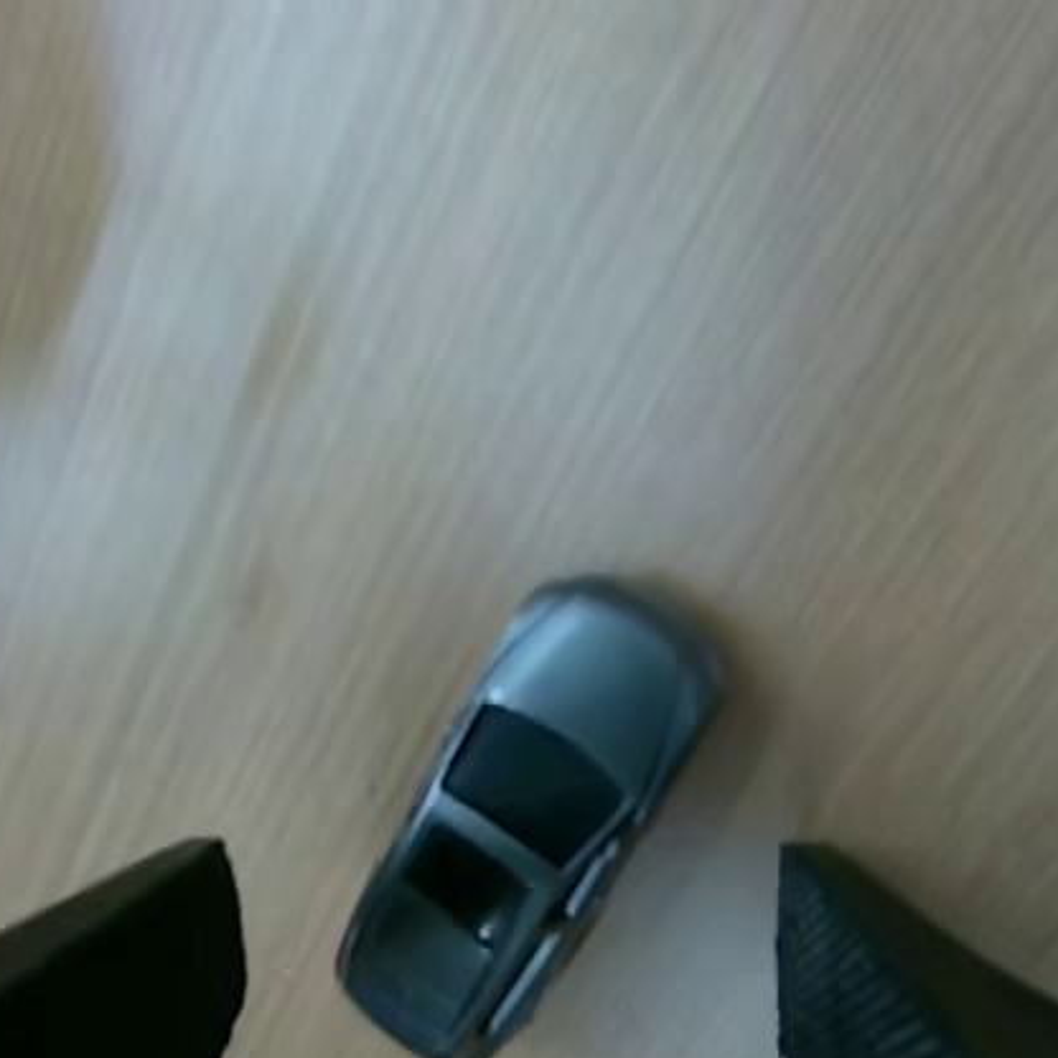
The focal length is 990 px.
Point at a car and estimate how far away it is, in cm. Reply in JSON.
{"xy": [583, 715], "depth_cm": 10.6}
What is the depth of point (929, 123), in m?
0.101
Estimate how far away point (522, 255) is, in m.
0.120
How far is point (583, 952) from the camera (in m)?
0.130
